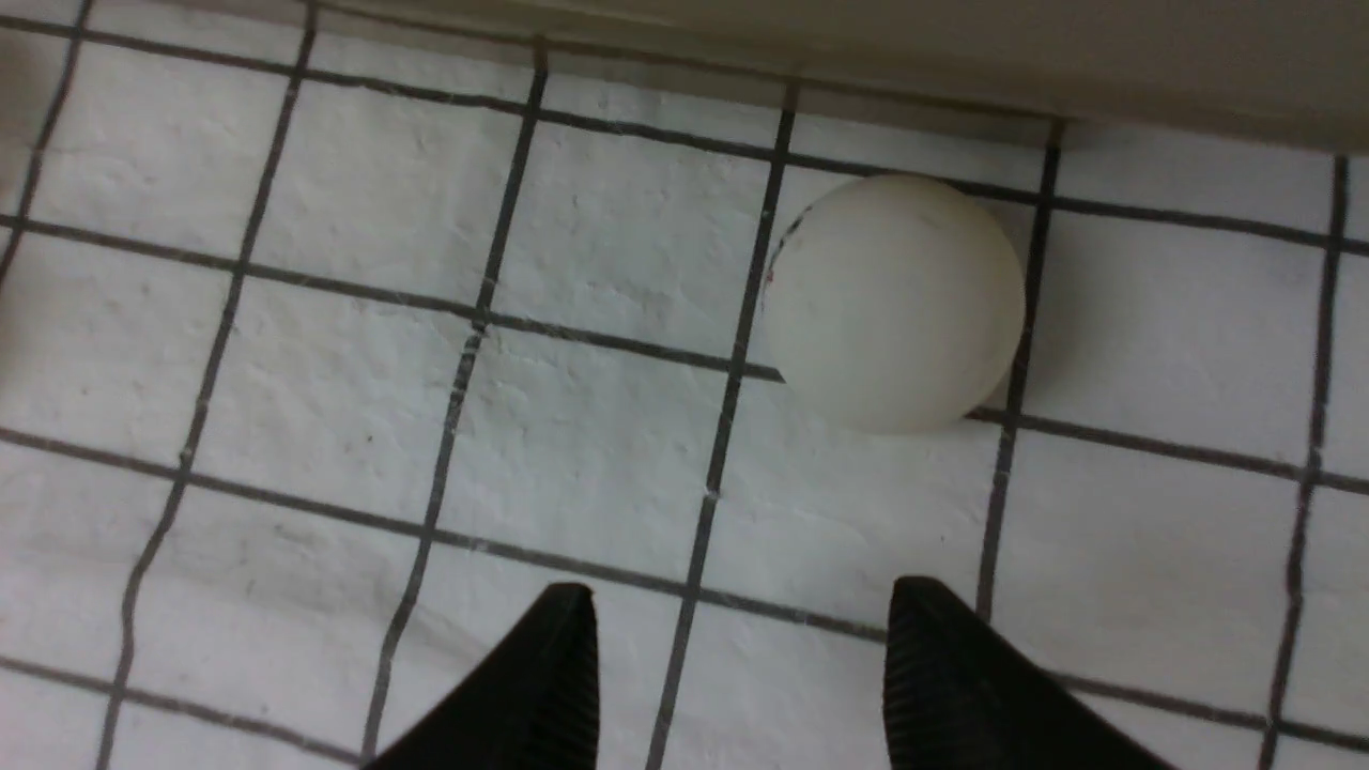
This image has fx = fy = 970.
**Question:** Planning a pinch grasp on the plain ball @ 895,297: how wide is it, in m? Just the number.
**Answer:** 0.039

